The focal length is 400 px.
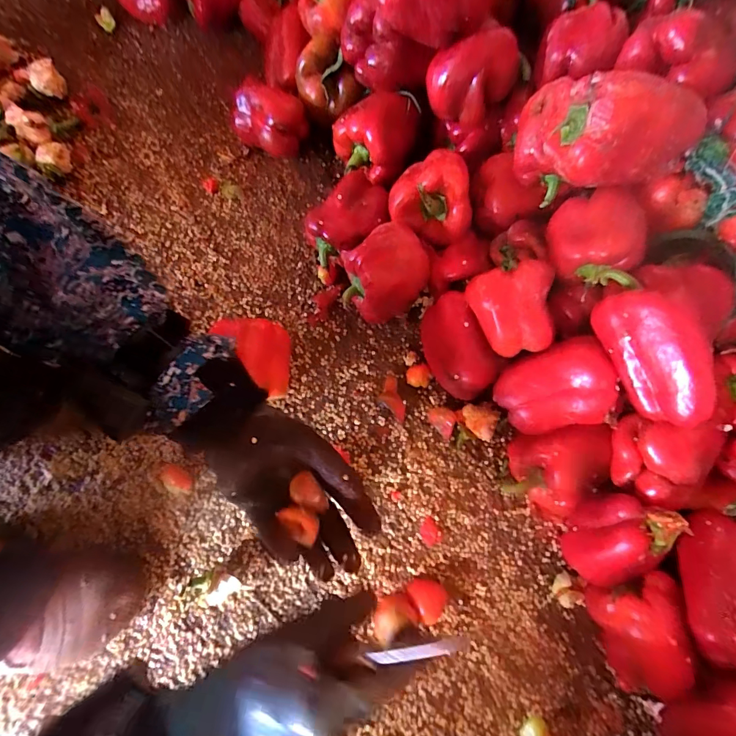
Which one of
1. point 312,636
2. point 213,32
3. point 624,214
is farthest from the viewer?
point 213,32

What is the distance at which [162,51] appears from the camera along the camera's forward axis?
683mm

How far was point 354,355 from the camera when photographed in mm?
505

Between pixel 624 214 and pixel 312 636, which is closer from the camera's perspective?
pixel 312 636

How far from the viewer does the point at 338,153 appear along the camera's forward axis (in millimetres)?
559

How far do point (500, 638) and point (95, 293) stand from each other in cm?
49.5

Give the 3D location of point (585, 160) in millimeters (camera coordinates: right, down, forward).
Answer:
(190, -182, 353)

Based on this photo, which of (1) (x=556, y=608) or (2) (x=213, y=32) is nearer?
(1) (x=556, y=608)

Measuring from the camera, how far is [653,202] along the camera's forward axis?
1.342ft

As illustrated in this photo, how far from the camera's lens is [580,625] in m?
0.417

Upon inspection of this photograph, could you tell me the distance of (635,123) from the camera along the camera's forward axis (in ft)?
1.069

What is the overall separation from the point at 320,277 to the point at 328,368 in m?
0.122

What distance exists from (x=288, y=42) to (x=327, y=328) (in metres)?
0.458

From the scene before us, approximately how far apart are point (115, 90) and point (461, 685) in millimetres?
956

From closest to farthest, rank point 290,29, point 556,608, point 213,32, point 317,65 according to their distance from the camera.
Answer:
point 556,608 → point 317,65 → point 290,29 → point 213,32

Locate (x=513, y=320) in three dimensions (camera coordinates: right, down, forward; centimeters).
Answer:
(14.0, -4.6, 38.7)

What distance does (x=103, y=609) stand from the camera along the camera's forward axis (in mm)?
396

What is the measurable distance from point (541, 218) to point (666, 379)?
24.8 centimetres

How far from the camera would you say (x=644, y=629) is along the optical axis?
36.0cm

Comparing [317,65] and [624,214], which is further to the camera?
[317,65]

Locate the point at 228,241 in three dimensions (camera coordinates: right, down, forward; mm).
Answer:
(-192, -175, 555)

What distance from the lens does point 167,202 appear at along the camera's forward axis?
0.575 meters

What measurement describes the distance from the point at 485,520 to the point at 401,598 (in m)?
0.123
